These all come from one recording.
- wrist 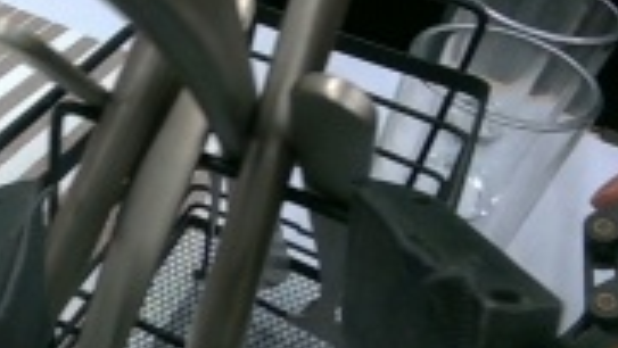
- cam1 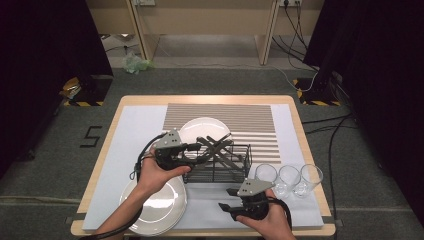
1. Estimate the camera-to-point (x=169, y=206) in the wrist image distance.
13.2 cm
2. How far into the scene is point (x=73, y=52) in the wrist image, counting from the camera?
41.3 cm
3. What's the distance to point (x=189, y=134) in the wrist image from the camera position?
13.2 cm
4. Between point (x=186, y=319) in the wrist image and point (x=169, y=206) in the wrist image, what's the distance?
16.8 cm
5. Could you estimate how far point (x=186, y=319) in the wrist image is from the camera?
29.0 cm
